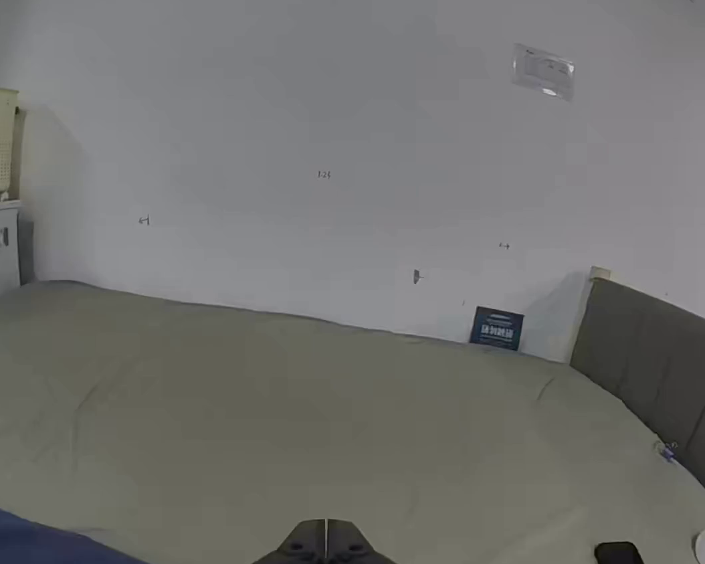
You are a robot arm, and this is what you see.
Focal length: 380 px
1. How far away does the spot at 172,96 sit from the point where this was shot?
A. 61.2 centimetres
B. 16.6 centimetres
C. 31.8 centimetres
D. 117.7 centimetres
D
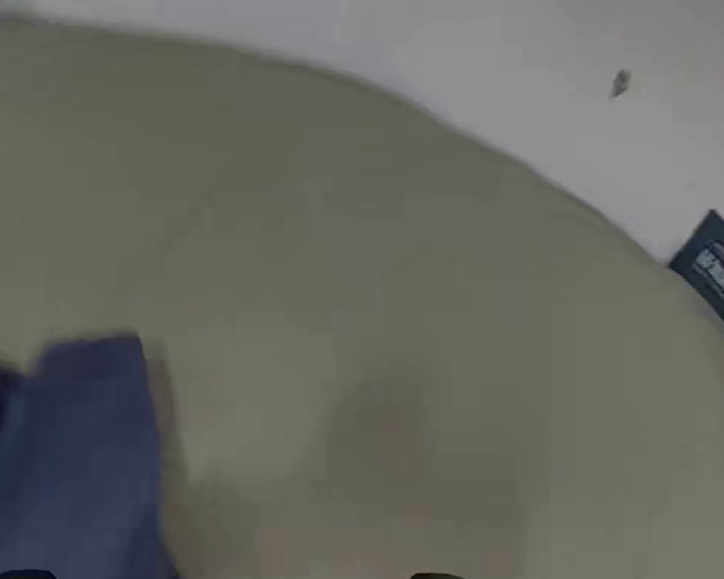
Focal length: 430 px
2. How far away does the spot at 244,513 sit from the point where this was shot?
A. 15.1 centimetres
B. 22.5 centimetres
A
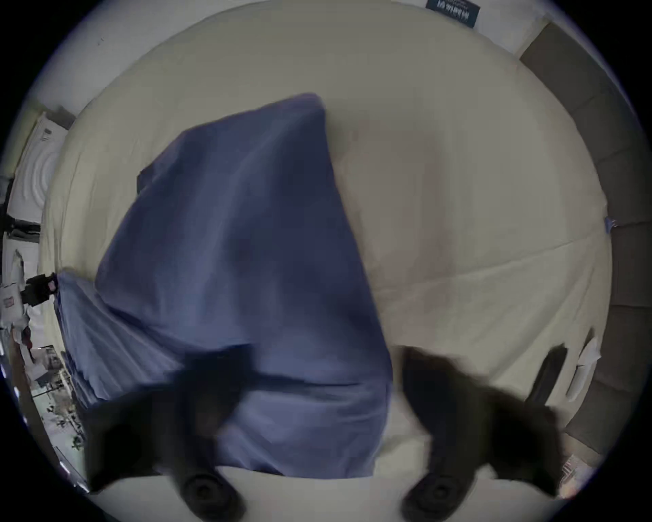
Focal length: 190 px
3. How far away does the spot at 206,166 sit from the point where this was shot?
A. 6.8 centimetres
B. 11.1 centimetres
B
